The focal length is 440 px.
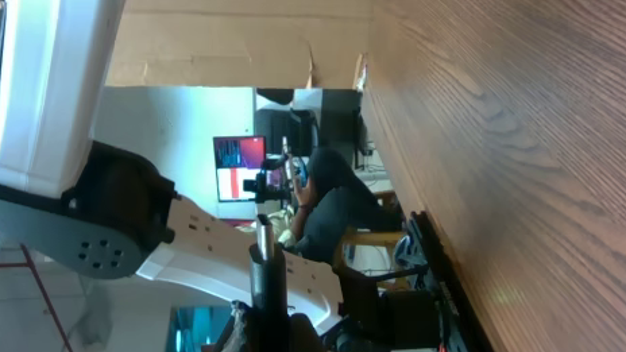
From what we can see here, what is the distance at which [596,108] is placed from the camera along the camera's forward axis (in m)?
0.300

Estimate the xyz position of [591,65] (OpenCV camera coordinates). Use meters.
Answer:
(0.186, -0.074, 0.303)

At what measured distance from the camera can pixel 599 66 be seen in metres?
0.297

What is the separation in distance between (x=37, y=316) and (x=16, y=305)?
0.245 metres

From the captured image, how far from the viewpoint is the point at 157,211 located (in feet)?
1.147

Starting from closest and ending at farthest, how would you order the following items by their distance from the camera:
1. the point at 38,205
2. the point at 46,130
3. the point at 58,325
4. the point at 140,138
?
the point at 46,130
the point at 38,205
the point at 140,138
the point at 58,325

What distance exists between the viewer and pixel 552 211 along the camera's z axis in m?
0.346

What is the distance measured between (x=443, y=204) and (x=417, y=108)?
14.9 centimetres

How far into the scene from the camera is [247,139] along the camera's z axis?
3.173 meters

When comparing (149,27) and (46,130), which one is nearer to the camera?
(46,130)

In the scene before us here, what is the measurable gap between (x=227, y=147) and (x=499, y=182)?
114.94 inches

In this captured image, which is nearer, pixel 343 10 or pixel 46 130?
pixel 46 130

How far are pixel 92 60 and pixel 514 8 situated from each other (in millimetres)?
343

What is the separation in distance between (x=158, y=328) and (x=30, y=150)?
4.148m

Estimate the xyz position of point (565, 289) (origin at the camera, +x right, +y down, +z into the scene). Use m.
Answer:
(0.185, 0.083, 0.333)

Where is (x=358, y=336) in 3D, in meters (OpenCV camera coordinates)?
(0.043, 0.155, 0.428)

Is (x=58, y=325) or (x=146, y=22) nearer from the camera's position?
(x=146, y=22)

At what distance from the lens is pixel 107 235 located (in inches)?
11.65

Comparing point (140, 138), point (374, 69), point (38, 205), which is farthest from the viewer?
point (140, 138)

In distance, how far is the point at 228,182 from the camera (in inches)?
129.54

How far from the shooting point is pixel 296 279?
1.353ft

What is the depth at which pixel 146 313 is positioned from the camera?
3.994m

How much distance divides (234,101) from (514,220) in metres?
3.241
